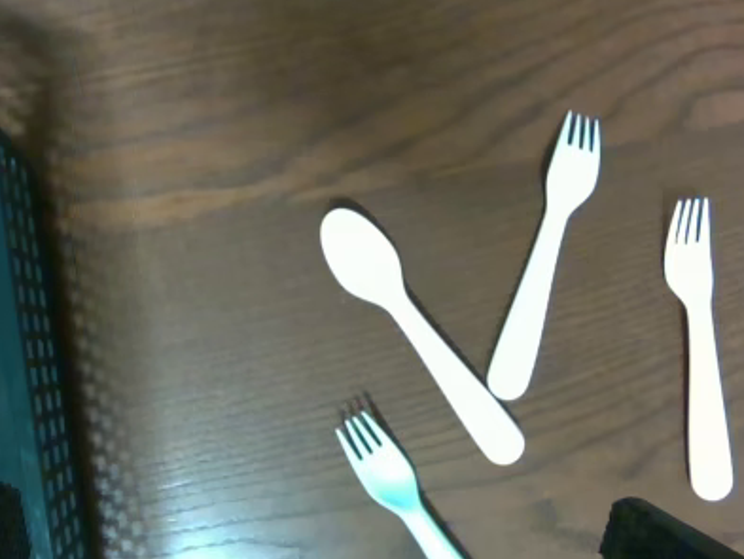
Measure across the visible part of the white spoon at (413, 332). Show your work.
Actual size: about 15.7 cm
Edges: (330, 213), (503, 462)
Size in the image = sqrt((503 - 330)^2 + (462 - 213)^2) = 303 px
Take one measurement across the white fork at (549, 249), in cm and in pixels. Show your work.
Actual size: about 15.8 cm
Edges: (505, 399), (589, 118)
Size in the image = sqrt((589 - 505)^2 + (399 - 118)^2) = 293 px
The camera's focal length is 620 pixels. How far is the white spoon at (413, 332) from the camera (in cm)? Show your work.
Distance = focal length * actual size / size in the image = 620 * 15.7 / 303 = 32.1 cm
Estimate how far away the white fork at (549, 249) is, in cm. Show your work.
Distance = focal length * actual size / size in the image = 620 * 15.8 / 293 = 33.4 cm
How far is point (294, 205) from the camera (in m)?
0.33
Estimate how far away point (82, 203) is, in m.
0.32
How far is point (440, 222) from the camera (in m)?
0.33
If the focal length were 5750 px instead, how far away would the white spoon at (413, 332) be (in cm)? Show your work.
Distance = focal length * actual size / size in the image = 5750 * 15.7 / 303 = 297.9 cm
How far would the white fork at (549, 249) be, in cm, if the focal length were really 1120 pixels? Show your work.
Distance = focal length * actual size / size in the image = 1120 * 15.8 / 293 = 60.4 cm
